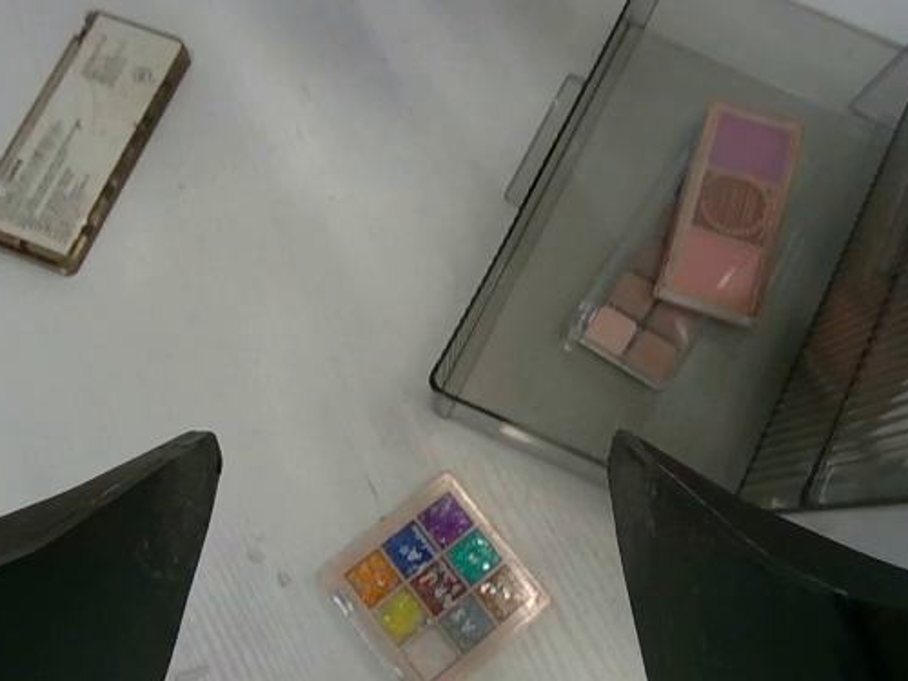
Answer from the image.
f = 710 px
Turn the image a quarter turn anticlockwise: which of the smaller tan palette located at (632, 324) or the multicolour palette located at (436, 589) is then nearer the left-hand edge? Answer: the smaller tan palette
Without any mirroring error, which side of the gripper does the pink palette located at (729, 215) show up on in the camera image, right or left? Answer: right
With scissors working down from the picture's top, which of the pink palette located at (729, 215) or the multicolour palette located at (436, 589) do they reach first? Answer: the pink palette
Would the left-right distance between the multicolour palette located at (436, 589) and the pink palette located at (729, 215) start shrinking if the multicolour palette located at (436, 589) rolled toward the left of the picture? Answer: no
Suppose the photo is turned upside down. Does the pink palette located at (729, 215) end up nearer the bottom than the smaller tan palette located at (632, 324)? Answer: yes
